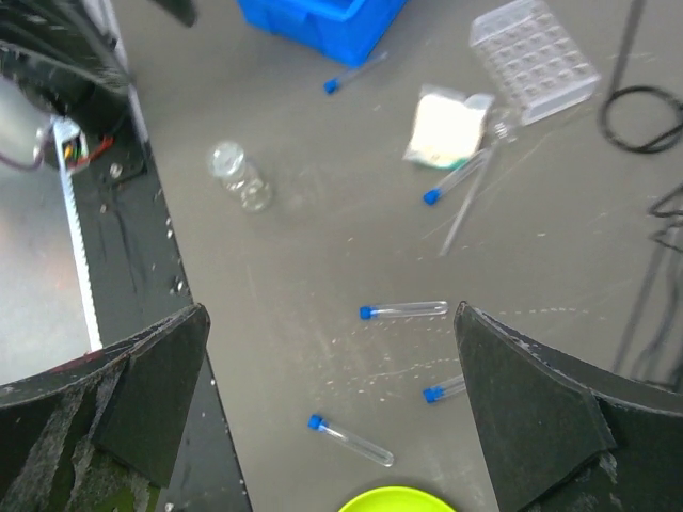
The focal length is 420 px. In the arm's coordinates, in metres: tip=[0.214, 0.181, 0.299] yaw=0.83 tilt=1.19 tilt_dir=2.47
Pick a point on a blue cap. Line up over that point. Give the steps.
Blue cap: pixel (432, 196)
Where the gripper would land: (375, 368)
Offset right in the image ≈ 0.065 m
Offset up in the image ≈ 0.178 m
Image right, in the arm's axes = (cos(yaw), sin(yaw)) = (cos(0.83), sin(0.83)) = (0.675, 0.738)
Image up, in the arm's axes = (-sin(yaw), cos(yaw)) = (-0.738, 0.675)
Move = offset right · image right + offset up · image up = 0.065 · (0.675, 0.738) + 0.178 · (-0.738, 0.675) = (-0.087, 0.168) m
Goal = tip + move = (0.214, 0.181) + (-0.087, 0.168) = (0.127, 0.349) m
Distance to move = √((-0.087)² + 0.168²) = 0.189 m
Lined up before the move (within 0.02 m)? 0.189 ≥ 0.02, so no
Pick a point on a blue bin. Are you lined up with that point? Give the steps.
Blue bin: pixel (343, 29)
Where the gripper would land: (375, 368)
Offset right in the image ≈ -0.025 m
Offset up in the image ≈ 0.362 m
Image right, in the arm's axes = (cos(yaw), sin(yaw)) = (cos(0.83), sin(0.83)) = (0.675, 0.738)
Image up, in the arm's axes = (-sin(yaw), cos(yaw)) = (-0.738, 0.675)
Move = offset right · image right + offset up · image up = -0.025 · (0.675, 0.738) + 0.362 · (-0.738, 0.675) = (-0.284, 0.226) m
Goal = tip + move = (0.214, 0.181) + (-0.284, 0.226) = (-0.070, 0.407) m
Distance to move = √((-0.284)² + 0.226²) = 0.363 m
Lined up (within 0.02 m)? 0.363 ≥ 0.02, so no
